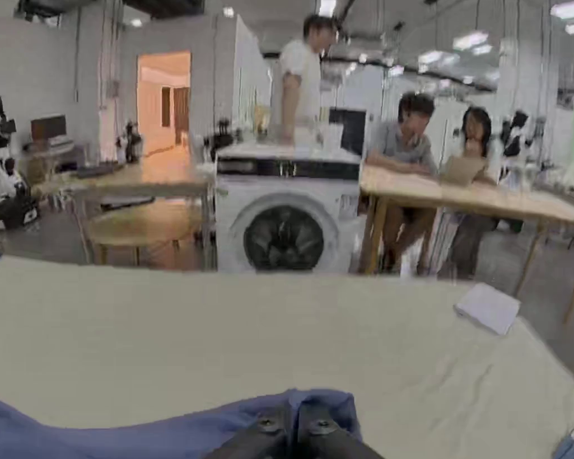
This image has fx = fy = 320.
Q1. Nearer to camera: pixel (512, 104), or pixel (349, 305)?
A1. Pixel (349, 305)

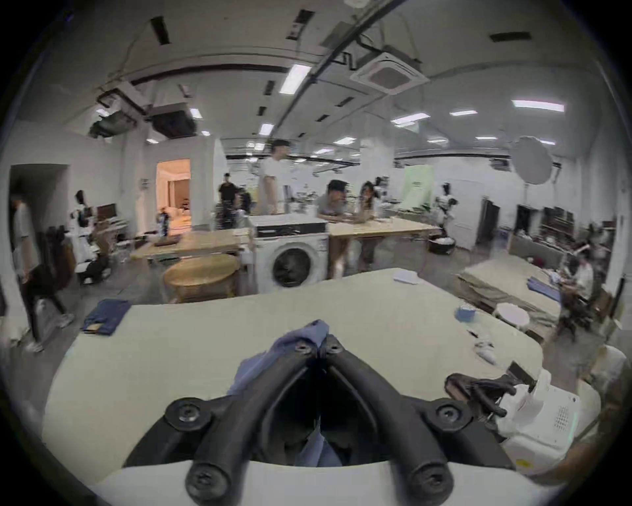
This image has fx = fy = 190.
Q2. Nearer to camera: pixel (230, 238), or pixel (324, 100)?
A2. Pixel (230, 238)

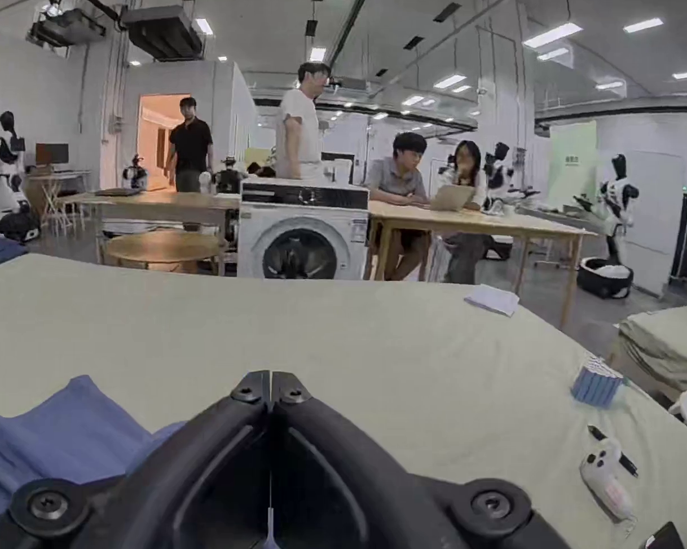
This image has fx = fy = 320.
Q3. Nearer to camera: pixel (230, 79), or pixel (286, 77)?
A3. Pixel (230, 79)

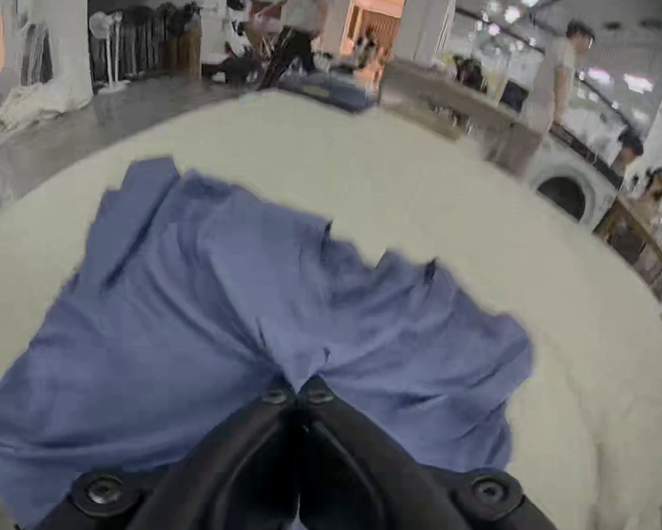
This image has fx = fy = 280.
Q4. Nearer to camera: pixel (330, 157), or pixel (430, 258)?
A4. Pixel (430, 258)

